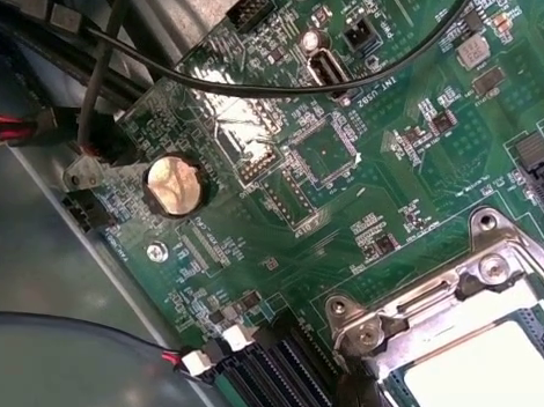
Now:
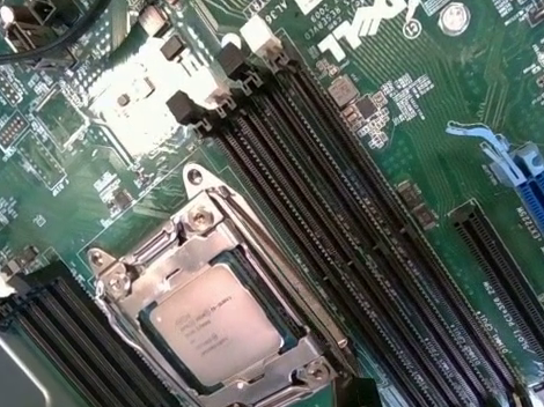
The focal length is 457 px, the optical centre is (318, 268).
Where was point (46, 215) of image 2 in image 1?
[281, 258]
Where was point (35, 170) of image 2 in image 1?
[278, 208]
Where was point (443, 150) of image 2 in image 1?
out of view
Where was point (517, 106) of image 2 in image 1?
out of view
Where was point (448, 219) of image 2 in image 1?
out of view
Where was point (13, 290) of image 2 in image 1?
[247, 343]
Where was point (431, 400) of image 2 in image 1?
out of view
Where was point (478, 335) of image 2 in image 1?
out of view
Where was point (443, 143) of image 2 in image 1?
out of view
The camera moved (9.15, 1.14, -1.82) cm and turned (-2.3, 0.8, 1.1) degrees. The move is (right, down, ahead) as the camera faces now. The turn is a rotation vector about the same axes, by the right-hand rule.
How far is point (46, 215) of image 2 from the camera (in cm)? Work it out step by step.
Same point in image 1: (281, 258)
Lens distortion: small
Corrected for the turn = (281, 258) rotated by (2.3, -0.8, -1.1) degrees = (274, 240)
Parallax in x = 274 − 46 = 228 px
Pixels from centre = 274 − 318 = -44 px
Depth = (focal length × move right − pixels from centre × move ahead) ÷ parallax = (457 × 9.15 − (-44) × (-1.82)) ÷ 228 = (4181.55 − 80.08) ÷ 228 = 4101.47 ÷ 228 = 18.0 cm
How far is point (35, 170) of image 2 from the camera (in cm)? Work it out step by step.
Same point in image 1: (278, 208)
Lens distortion: small
Corrected for the turn = (278, 208) rotated by (2.3, -0.8, -1.1) degrees = (270, 190)
Parallax in x = 270 − 35 = 235 px
Pixels from centre = 270 − 318 = -48 px
Depth = (focal length × move right − pixels from centre × move ahead) ÷ parallax = (457 × 9.15 − (-48) × (-1.82)) ÷ 235 = (4181.55 − 87.36) ÷ 235 = 4094.19 ÷ 235 = 17.4 cm
